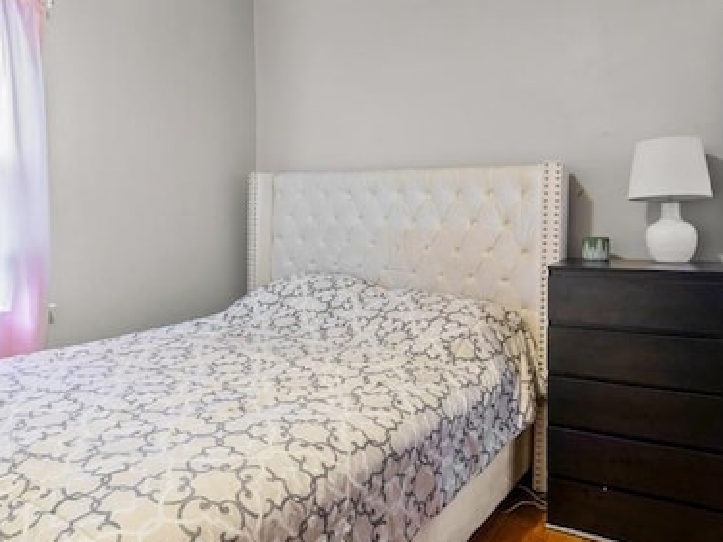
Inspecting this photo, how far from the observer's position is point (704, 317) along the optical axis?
1872 mm

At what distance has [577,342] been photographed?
6.92 feet

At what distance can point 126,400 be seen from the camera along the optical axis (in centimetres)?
164

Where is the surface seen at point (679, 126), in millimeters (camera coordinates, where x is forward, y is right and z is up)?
(2283, 1294, 589)

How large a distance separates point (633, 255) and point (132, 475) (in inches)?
82.1

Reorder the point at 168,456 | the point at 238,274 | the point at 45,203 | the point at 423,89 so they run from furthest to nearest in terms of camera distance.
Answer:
the point at 238,274
the point at 423,89
the point at 45,203
the point at 168,456

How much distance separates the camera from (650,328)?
1.96 meters

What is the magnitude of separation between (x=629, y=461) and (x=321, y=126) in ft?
7.42

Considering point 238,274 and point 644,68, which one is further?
point 238,274

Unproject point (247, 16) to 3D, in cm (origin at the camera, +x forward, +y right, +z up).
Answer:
(342, -68, 153)

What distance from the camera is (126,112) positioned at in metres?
2.80

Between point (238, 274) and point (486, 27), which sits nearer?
point (486, 27)

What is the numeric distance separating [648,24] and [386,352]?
5.65 feet

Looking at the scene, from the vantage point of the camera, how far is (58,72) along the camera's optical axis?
2527mm

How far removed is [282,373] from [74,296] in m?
1.29

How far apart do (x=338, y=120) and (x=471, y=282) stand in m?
1.23

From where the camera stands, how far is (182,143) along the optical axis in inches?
121

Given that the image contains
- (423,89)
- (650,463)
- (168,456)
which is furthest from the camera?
(423,89)

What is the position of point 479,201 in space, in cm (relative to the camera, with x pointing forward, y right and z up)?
(259, 53, 32)

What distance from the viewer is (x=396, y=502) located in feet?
4.93

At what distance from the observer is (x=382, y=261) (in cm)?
288

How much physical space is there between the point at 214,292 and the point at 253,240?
1.19 ft
